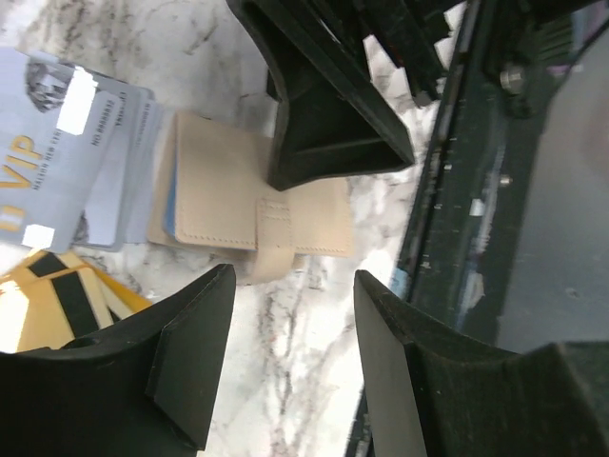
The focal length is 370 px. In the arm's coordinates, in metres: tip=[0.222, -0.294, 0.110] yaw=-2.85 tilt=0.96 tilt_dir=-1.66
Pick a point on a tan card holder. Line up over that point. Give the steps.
Tan card holder: at (226, 205)
Spot straight below the gripper: (249, 268)
Error right in the picture ≈ -0.011 m
Error up in the picture ≈ 0.033 m
Picture right, in the arm's axes = (cos(yaw), sin(yaw)) = (cos(-2.85), sin(-2.85)) = (-0.958, -0.287)
Picture up, in the arm's axes = (-sin(yaw), cos(yaw)) = (0.287, -0.958)
Move = error right · picture right + error up · picture up = -0.011 · (-0.958, -0.287) + 0.033 · (0.287, -0.958) = (0.020, -0.028) m
Goal = tip + move = (0.222, -0.294) + (0.020, -0.028) = (0.242, -0.322) m
Length of the move = √(0.020² + (-0.028)²) = 0.034 m
Lined up to begin with (within 0.02 m)? 0.034 ≥ 0.02, so no
